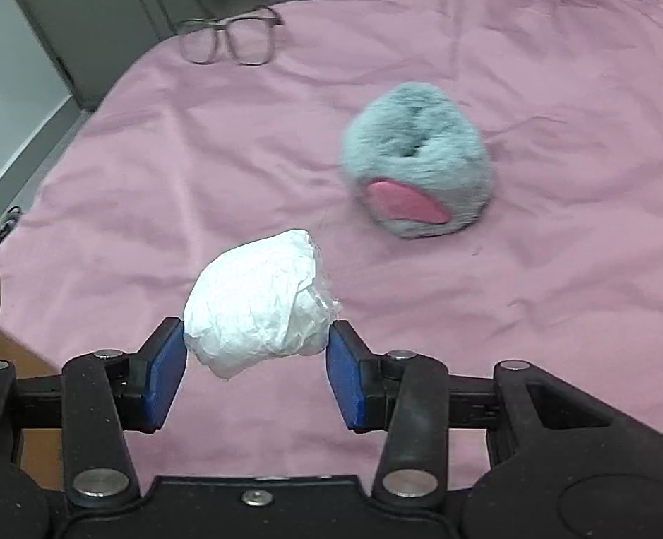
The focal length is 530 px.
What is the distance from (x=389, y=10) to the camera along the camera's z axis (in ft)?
1.55

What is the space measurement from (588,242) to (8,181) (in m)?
1.51

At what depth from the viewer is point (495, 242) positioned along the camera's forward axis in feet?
0.97

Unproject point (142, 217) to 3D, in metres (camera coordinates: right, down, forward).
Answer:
(-0.149, -0.039, 0.398)

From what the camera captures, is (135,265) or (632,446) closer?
(632,446)

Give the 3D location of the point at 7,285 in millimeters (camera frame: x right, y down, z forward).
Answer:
(-272, 21, 388)

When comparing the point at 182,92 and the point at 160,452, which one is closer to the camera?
the point at 160,452

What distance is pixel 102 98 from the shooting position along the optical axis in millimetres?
1488

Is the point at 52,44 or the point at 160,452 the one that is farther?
the point at 52,44

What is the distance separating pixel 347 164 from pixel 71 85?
153.0 cm

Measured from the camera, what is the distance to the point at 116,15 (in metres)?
1.21

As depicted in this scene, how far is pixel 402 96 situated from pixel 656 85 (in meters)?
0.21

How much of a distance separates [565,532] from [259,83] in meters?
0.46

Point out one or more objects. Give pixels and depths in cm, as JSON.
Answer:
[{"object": "white crumpled wad", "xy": [260, 304], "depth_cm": 13.6}, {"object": "grey furry plush", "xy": [419, 176], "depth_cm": 28.4}, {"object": "pink bed", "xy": [560, 304], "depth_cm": 26.0}]

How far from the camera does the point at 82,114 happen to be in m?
1.53

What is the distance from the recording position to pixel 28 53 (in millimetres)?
1306

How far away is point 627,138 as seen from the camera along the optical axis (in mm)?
310

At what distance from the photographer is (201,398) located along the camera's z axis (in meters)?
0.29
